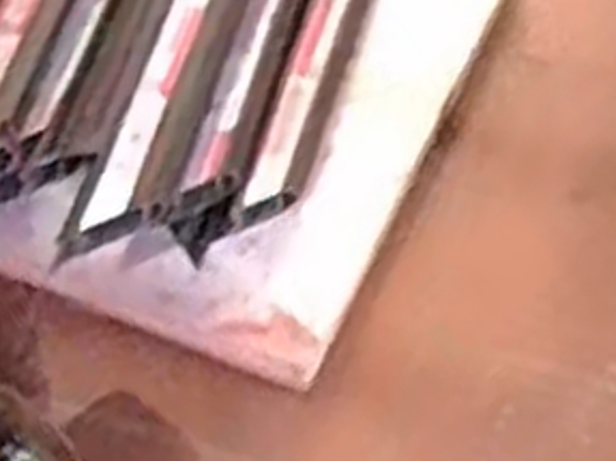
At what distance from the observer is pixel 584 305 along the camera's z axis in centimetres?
167.1

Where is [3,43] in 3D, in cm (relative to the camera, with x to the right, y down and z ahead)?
(-31.3, -19.2, 163.5)

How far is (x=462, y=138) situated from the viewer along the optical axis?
179.4 centimetres

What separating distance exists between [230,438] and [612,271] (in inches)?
17.30

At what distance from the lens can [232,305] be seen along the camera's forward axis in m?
1.632

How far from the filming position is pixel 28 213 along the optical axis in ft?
5.335

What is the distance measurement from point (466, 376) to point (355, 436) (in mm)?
132

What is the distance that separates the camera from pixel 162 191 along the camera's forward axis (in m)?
1.549

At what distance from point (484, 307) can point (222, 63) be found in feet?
1.223

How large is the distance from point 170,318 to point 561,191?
0.455 meters

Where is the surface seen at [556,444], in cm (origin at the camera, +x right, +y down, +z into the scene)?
(24.5, 21.2, 159.1)

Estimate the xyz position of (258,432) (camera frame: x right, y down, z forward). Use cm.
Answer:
(-5.0, 20.3, 160.3)

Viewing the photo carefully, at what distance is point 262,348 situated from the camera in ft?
5.349

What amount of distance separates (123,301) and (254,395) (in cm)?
16.5

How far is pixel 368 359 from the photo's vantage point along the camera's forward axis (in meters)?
1.653

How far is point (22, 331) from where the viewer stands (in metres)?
1.613

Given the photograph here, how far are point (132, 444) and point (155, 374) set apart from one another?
0.078 metres

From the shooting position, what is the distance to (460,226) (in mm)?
1739
